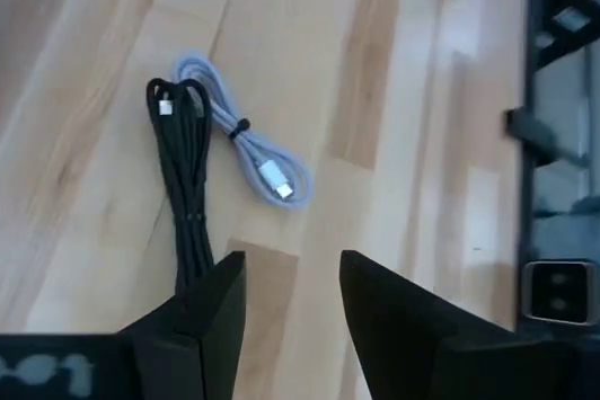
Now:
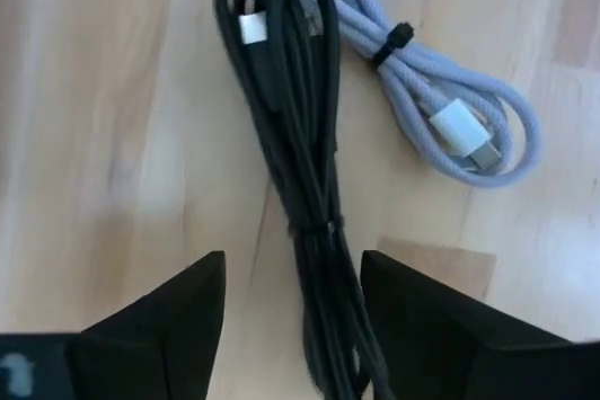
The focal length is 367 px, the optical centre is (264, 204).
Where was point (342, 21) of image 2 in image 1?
[214, 112]
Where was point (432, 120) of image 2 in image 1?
[259, 169]
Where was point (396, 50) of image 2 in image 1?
[241, 131]
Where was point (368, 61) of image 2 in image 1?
[227, 135]
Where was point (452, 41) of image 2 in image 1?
[276, 136]
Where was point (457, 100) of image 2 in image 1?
[271, 160]
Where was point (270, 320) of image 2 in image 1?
[155, 286]
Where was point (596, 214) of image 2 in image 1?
[353, 239]
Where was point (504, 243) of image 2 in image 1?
[304, 251]
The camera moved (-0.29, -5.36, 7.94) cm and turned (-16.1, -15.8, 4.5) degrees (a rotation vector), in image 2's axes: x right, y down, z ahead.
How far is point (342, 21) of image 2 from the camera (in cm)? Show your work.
Same point in image 1: (214, 112)
Lens distortion: small
With the camera's turn undone = (214, 112) rotated by (16.1, 15.8, -4.5) degrees = (304, -9)
Disparity in x = 304 - 342 = -38 px
Pixels from centre = 304 - 264 = 40 px
Depth = (focal length × move right - pixels from centre × move ahead) / disparity = (367 × (-0.29) - 40 × 7.94) / (-38) = (-106.43 - 317.6) / (-38) = -424.03 / (-38) = 11.2 cm
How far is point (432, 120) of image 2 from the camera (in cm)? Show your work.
Same point in image 1: (259, 169)
Lens distortion: small
With the camera's turn undone = (259, 169) rotated by (16.1, 15.8, -4.5) degrees = (359, 51)
Disparity in x = 359 - 432 = -73 px
Pixels from centre = 359 - 264 = 95 px
Depth = (focal length × move right - pixels from centre × move ahead) / disparity = (367 × (-0.29) - 95 × 7.94) / (-73) = (-106.43 - 754.3) / (-73) = -860.73 / (-73) = 11.8 cm
